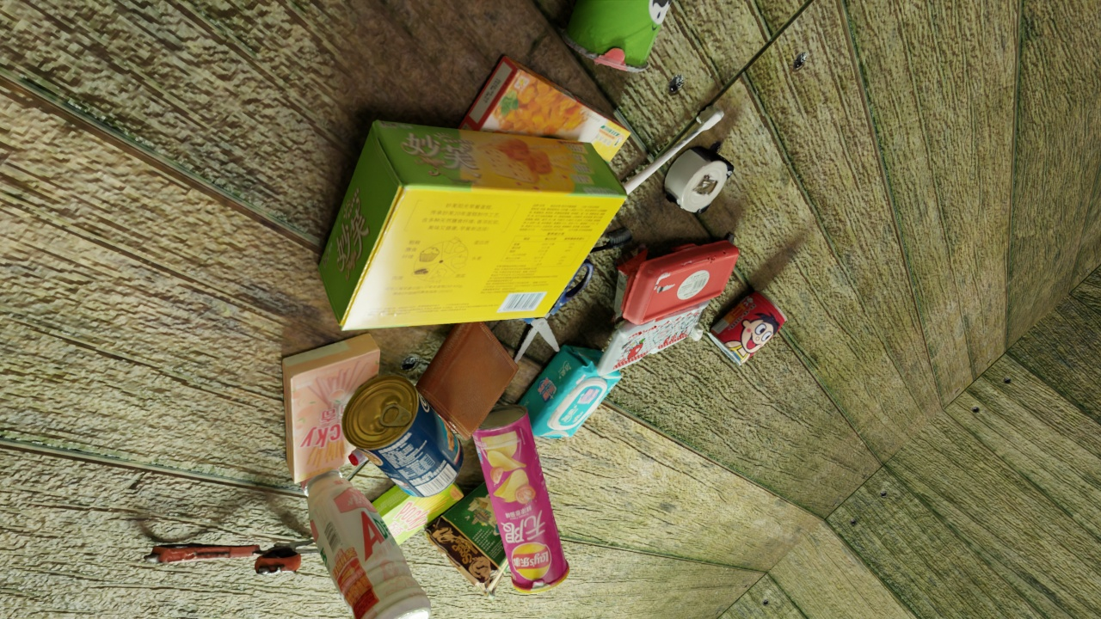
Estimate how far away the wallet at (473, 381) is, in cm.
81.3
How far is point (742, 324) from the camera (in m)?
1.08
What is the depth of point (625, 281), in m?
0.89
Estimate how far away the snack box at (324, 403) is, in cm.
74.7
